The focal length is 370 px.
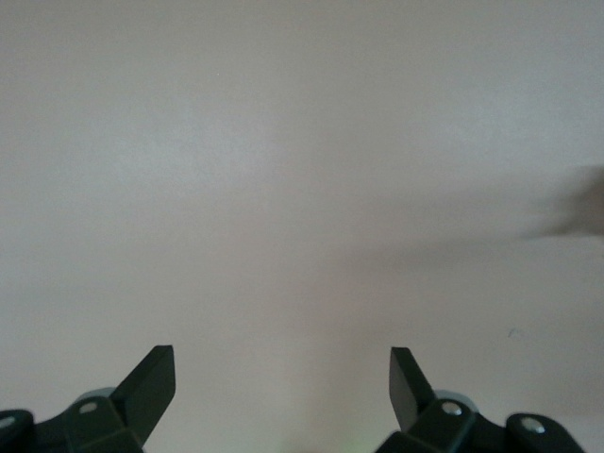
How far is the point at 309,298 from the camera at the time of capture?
65.5 cm

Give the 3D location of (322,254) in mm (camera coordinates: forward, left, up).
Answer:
(641, -30, -42)

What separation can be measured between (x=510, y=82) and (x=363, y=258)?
37.3 centimetres

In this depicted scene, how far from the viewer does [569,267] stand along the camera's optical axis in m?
0.636

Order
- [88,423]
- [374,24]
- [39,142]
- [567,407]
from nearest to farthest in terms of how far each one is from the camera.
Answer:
[88,423]
[374,24]
[39,142]
[567,407]

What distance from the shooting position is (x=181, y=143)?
0.615 m

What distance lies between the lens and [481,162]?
610 mm

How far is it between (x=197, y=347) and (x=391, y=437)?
652 millimetres

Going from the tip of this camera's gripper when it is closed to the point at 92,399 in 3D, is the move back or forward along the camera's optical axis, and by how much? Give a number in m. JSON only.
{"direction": "back", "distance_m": 0.051}

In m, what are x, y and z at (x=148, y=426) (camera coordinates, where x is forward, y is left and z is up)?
(0.125, 0.054, -0.068)

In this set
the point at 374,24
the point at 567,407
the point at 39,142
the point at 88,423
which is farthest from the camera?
the point at 567,407

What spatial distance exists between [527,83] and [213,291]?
633 mm

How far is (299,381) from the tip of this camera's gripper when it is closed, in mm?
563

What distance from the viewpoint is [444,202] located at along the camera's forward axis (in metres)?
0.623

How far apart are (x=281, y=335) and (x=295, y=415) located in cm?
16.6

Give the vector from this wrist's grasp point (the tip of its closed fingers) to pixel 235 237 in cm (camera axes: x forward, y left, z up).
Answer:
(47.5, 11.1, 5.0)

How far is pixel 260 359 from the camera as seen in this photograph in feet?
2.220

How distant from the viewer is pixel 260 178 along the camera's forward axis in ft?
2.040

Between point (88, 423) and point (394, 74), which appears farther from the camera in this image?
point (394, 74)

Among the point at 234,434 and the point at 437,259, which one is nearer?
the point at 437,259

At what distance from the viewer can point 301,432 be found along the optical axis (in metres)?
0.700

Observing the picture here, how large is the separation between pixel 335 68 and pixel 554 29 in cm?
35.0

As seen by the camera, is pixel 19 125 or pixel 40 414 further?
pixel 40 414

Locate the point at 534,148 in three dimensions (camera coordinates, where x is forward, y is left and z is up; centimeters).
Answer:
(60.5, -38.3, 13.7)

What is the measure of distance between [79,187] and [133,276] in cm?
17.9

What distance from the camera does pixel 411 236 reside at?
0.633 meters

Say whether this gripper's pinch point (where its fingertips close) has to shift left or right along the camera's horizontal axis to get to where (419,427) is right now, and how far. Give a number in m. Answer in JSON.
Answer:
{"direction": "right", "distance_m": 0.042}
